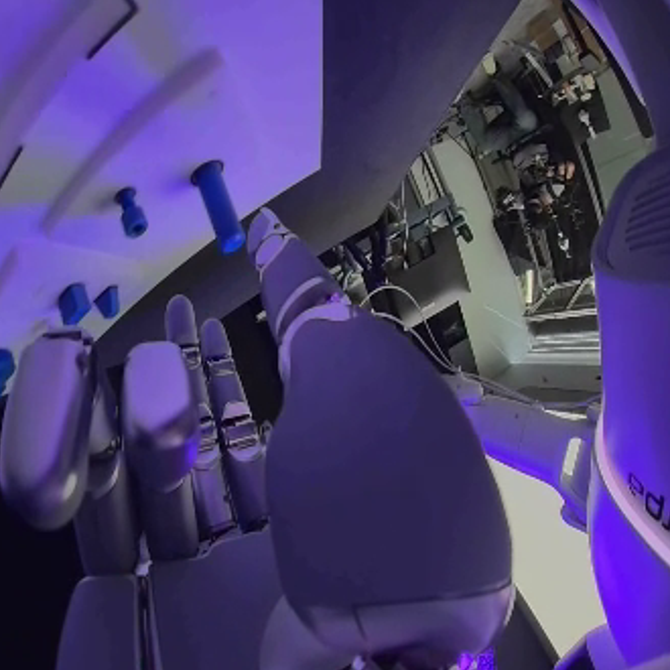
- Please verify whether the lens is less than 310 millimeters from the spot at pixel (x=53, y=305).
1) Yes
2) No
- 1)
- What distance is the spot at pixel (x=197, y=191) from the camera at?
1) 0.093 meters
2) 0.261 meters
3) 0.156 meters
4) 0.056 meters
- 3)
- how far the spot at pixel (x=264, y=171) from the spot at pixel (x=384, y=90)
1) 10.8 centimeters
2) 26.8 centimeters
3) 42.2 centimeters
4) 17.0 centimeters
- 1)
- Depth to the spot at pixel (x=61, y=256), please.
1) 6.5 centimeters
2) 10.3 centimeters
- 2)
